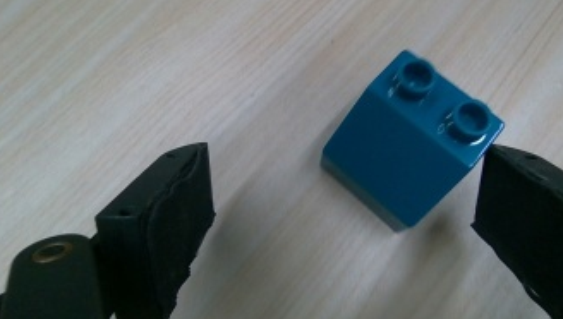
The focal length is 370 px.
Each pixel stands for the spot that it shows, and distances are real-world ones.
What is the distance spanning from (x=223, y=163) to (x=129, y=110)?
0.120 feet

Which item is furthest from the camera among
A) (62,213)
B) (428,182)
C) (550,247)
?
(62,213)

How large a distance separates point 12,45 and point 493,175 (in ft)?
0.512

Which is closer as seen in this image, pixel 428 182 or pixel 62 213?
pixel 428 182

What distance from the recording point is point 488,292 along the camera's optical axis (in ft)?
0.336

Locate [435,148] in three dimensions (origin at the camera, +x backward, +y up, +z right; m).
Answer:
(-0.090, 0.003, 0.038)

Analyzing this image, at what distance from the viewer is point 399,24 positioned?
0.130 m

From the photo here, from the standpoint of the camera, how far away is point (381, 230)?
10.9 cm

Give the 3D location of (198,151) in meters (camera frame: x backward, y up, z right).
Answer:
(-0.088, 0.002, -0.019)

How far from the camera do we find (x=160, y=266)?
0.070 metres

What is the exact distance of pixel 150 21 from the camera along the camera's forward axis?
13.5cm

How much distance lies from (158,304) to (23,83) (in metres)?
0.102

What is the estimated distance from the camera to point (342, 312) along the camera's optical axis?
0.103m

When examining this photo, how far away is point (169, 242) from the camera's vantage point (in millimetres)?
73

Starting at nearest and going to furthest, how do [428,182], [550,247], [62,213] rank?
[550,247] → [428,182] → [62,213]

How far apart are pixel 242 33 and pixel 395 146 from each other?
0.070 m

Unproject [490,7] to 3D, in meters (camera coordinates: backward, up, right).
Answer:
(-0.131, 0.057, 0.078)

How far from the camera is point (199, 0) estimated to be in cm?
13.7

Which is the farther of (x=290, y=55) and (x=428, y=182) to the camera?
(x=290, y=55)

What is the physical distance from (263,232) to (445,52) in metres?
0.088

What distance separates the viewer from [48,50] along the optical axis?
133 mm

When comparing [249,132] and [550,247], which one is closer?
[550,247]

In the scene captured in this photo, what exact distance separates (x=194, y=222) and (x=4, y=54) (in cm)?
10.3
